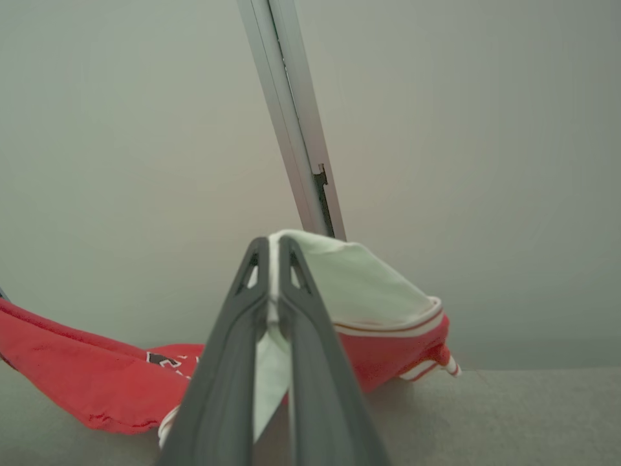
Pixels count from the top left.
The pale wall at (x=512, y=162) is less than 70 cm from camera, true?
yes
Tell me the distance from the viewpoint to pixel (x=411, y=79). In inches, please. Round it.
It's roughly 16 in from the lens.
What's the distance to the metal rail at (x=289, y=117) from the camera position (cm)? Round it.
Maybe 45 cm.
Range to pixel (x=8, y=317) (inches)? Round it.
Estimated at 9 in.
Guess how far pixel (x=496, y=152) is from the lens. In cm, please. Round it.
Depth: 43 cm.
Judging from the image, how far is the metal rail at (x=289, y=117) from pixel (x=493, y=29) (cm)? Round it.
I get 26 cm.
